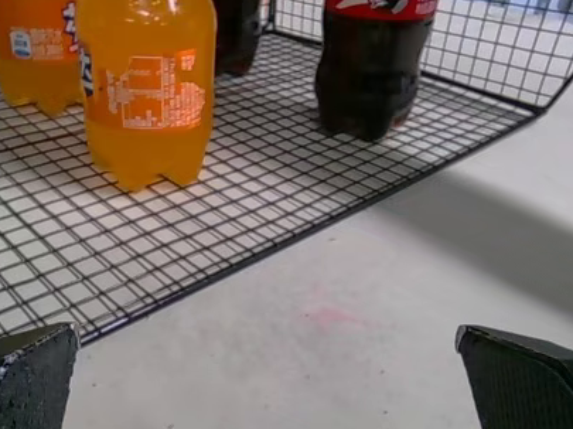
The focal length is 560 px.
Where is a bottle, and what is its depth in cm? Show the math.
Position in the image: (381, 0)
Opposite edges: (324, 39), (420, 51)
Span in the image = √((420 - 324)² + (51 - 39)²) = 97 px
Physical span ≈ 5.2 cm
Depth = focal length · physical span / span in the image = 560 · 5.2 / 97 = 30.0 cm
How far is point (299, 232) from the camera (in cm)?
24.9
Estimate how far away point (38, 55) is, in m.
0.307
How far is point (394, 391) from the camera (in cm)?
18.0
